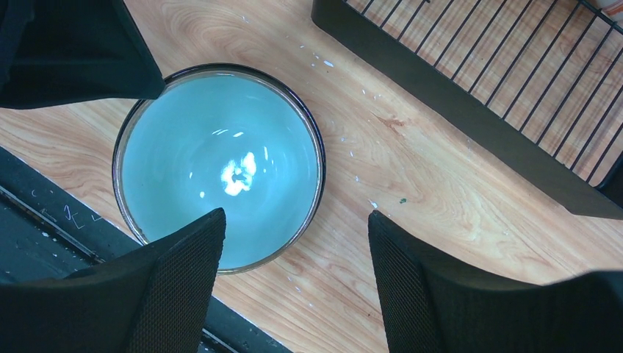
> What is the fingertip distance to the rack at (511,64)? Give it in inches. Format: JSON
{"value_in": 10.2}
> In this wrist-cam shot, is the pale green bowl at (219,147) right of the fingers? Format: JSON
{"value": false}
> How far forward, along the gripper's axis, is the pale green bowl at (219,147) from the tips of the jaws? Give it in inches. Format: JSON
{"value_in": 3.2}
